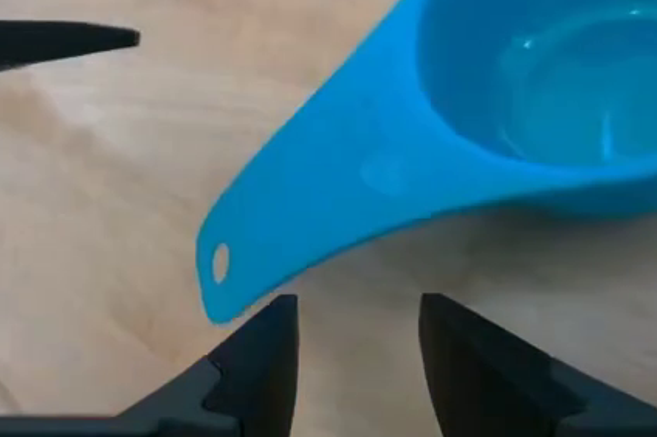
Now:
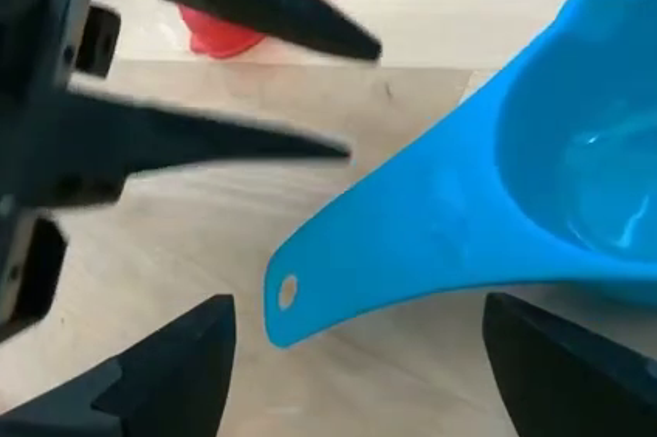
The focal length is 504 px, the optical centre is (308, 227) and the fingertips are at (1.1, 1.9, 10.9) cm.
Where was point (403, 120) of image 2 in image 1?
[355, 12]
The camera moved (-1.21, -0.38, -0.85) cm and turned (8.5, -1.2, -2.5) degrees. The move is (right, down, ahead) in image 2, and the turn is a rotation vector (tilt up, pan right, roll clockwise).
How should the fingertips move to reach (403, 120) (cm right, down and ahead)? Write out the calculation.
Match in image 1: (355, 12)
Lens distortion: small
With the camera's turn undone = (355, 12) rotated by (-8.5, 1.2, 2.5) degrees = (370, 98)
Parallax in x = 370 - 403 = -33 px
Pixels from centre = 370 - 308 = 62 px
Depth = (focal length · move right - pixels from centre · move ahead) / parallax = (504 · (-1.21) - 62 · (-0.85)) / (-33) = (-609.84 - (-52.7)) / (-33) = -557.14 / (-33) = 16.9 cm
Right of the camera = (x - centre x) · depth / focal length = (403 - 308) · 16.9 / 504 = 3.2 cm
Down from the camera = (y - centre y) · depth / focal length = (120 - 227) · 16.9 / 504 = -3.6 cm
Offset = (right, down, depth) - fingertips = (3.2, -3.6, 16.9) - (1.1, 1.9, 10.9) = (2.1, -5.5, 6.0) cm
Between the fingers? no
